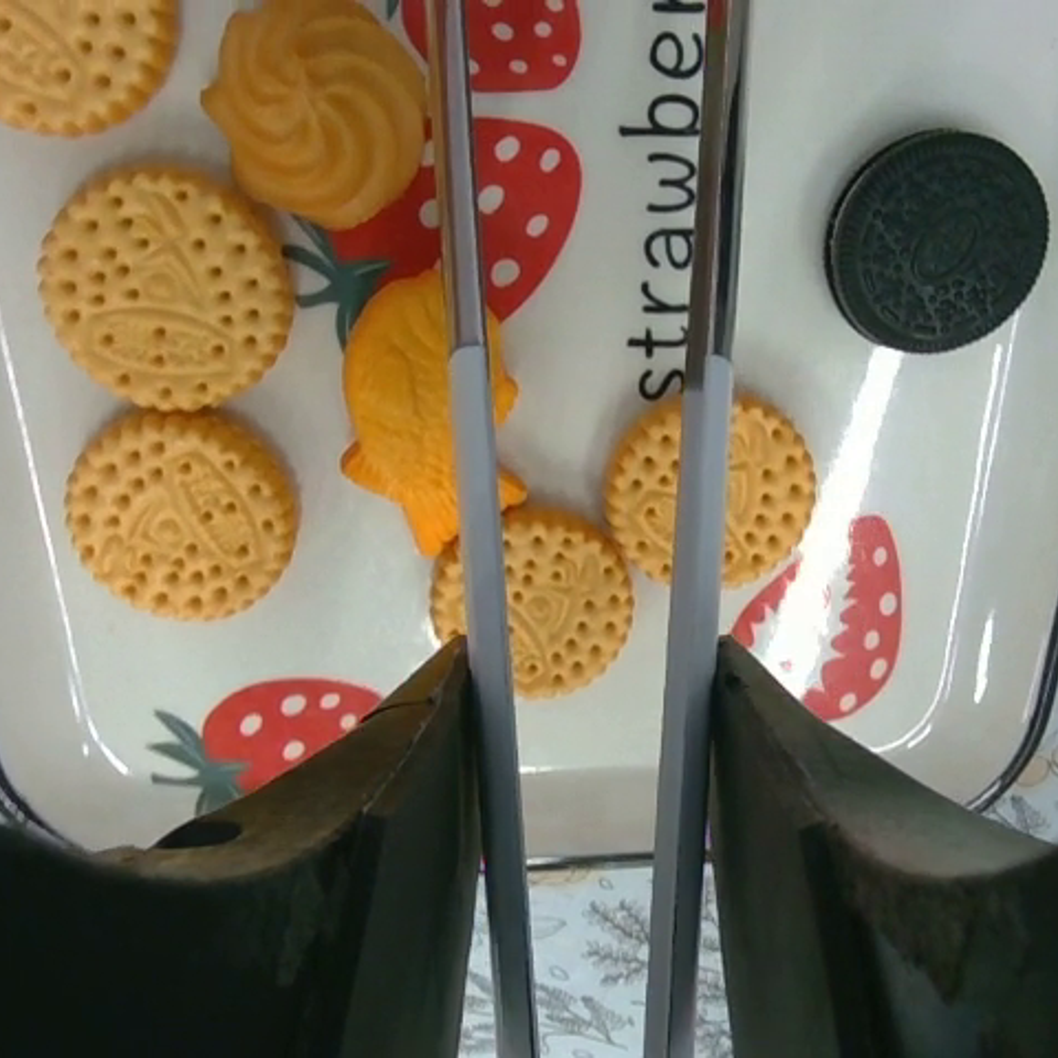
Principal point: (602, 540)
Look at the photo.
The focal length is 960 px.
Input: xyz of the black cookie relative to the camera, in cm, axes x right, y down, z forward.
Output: (7.0, -6.8, 19.5)
